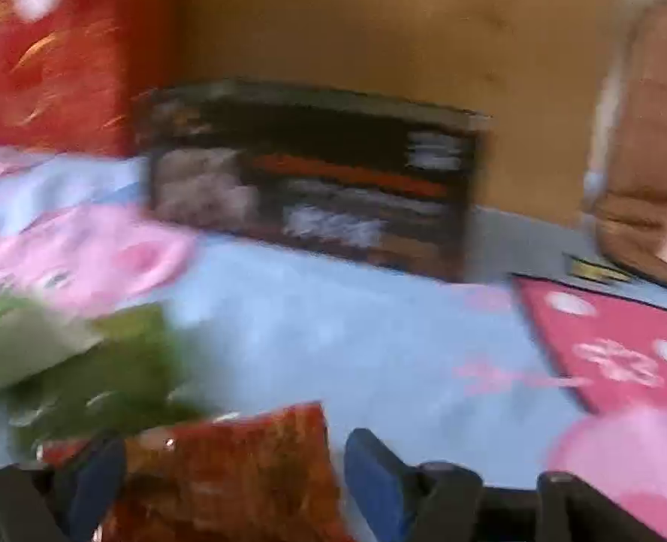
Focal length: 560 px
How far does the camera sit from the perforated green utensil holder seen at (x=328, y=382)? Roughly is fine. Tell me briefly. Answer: This photo doesn't show any perforated green utensil holder.
How far off is point (x=451, y=185) from whoever took this picture? Roughly is fine. Tell me briefly. Answer: The range from the camera to point (x=451, y=185) is 28 cm.
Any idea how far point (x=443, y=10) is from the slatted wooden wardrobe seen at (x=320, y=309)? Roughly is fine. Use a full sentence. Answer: I'd need a view that shows the slatted wooden wardrobe, and this one doesn't.
what depth is the black box seen at (x=315, y=180) at
Roughly is fine. Use a full sentence. Answer: The black box seen at (x=315, y=180) lies at roughly 29 cm from the camera.
